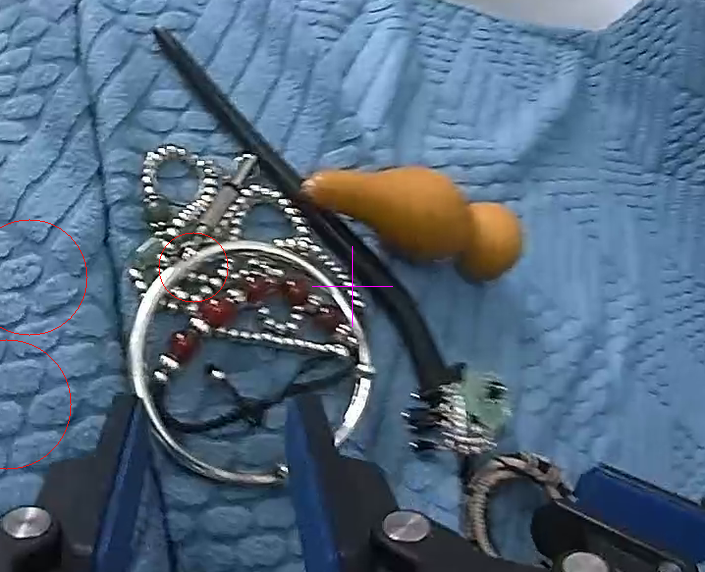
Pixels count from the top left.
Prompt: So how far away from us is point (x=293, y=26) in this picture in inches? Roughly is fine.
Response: 9 inches

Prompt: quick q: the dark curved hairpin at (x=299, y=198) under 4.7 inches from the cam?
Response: No

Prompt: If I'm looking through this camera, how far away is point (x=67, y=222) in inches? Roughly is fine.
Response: 6 inches

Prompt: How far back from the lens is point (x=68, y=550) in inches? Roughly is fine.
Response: 3 inches

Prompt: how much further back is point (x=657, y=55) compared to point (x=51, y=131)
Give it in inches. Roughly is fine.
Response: 8 inches

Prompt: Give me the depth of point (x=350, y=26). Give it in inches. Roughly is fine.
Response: 10 inches

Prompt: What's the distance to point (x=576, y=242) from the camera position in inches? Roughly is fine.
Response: 11 inches

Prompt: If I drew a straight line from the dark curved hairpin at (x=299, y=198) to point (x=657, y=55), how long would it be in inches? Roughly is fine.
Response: 13 inches

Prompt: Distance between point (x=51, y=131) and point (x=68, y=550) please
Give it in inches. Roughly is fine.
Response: 5 inches

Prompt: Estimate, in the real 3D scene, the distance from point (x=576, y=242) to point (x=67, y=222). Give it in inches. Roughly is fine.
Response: 9 inches

